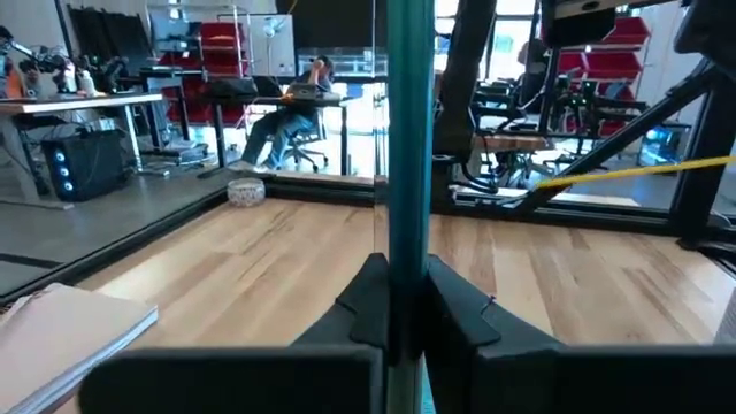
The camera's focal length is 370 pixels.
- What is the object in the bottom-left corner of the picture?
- A book or notebook
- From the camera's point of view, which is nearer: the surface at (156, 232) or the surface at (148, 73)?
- The surface at (156, 232).
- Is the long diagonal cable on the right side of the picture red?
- No, it's yellow
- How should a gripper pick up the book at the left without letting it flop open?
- Pinch both covers firmly together
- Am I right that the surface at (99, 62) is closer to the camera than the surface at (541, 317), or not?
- No.
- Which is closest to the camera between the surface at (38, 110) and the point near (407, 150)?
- The point near (407, 150).
